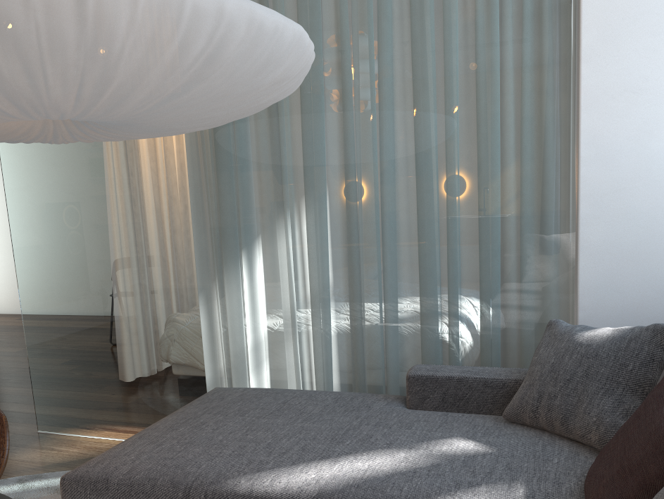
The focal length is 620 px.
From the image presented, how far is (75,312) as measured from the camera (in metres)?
3.31

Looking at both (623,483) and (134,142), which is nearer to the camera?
(623,483)

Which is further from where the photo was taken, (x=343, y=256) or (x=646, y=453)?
(x=343, y=256)

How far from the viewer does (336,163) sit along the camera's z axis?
2723 millimetres

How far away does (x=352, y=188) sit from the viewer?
2.71 metres

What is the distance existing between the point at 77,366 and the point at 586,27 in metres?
2.90

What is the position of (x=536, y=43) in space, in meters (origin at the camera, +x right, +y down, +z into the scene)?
(0.77, -0.77, 2.40)

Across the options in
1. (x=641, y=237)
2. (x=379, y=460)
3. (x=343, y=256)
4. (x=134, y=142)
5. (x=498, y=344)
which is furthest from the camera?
(x=134, y=142)

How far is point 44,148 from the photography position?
3267 millimetres

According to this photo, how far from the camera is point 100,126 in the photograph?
1.88 metres

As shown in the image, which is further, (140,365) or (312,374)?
(140,365)

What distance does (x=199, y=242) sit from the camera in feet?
9.84

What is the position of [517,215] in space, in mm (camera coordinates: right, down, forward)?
(735, -134, 2480)

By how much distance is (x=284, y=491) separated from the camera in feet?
5.57

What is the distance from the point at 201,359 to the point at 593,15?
7.36 feet

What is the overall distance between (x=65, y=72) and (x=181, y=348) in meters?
2.02

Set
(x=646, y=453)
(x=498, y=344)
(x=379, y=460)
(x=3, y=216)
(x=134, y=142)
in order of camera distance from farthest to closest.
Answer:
1. (x=3, y=216)
2. (x=134, y=142)
3. (x=498, y=344)
4. (x=379, y=460)
5. (x=646, y=453)

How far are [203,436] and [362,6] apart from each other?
1797 millimetres

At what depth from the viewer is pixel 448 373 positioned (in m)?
2.29

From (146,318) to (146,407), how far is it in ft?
1.55

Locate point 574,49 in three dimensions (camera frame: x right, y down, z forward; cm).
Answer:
(90, -73, 236)

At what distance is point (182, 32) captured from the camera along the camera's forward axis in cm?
128

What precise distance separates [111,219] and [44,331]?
79 cm
